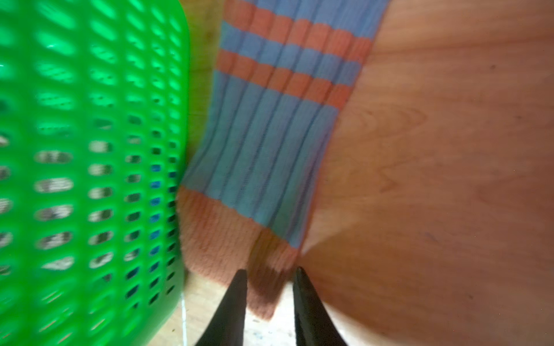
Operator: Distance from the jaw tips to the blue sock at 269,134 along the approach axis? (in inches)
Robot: 1.2
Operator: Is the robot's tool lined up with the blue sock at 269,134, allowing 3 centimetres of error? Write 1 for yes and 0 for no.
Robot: 0
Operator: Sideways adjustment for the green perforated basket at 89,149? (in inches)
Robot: left by 2.5
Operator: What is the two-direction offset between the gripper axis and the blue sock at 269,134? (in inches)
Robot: left by 0.1, up by 2.3
